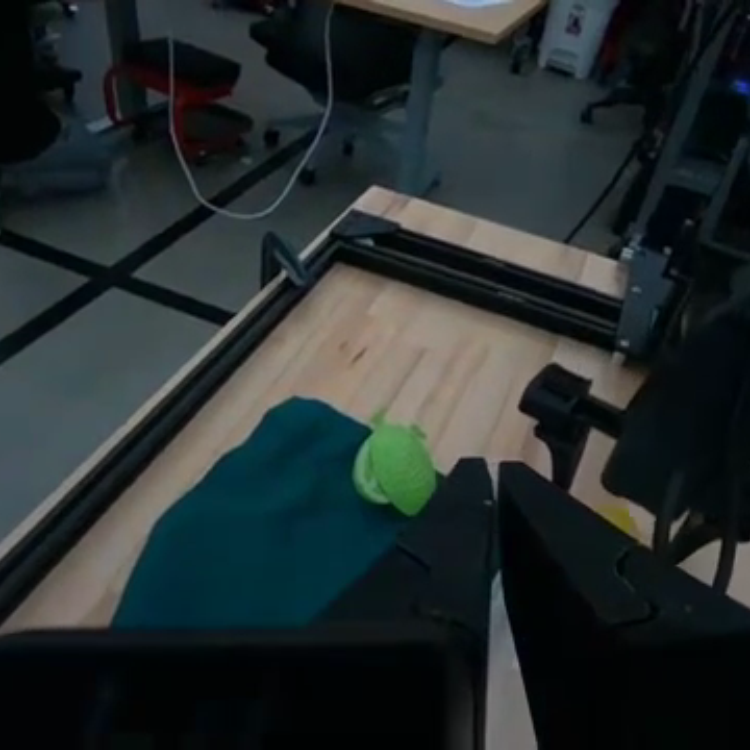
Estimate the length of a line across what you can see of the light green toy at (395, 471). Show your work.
Actual span ≈ 5.9 cm
Opposite edges: (382, 502), (415, 428)
Span in pixels = √((415 − 382)² + (502 − 428)²) = 81 px
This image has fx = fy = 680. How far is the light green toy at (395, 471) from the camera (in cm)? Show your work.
Depth = focal length × actual span ÷ span in pixels = 680 × 5.9 ÷ 81 = 49.5 cm
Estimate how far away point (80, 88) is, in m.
2.95
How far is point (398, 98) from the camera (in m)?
2.78
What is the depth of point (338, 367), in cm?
60.1
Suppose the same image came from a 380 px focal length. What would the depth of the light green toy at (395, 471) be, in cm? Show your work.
Depth = focal length × actual span ÷ span in pixels = 380 × 5.9 ÷ 81 = 27.7 cm
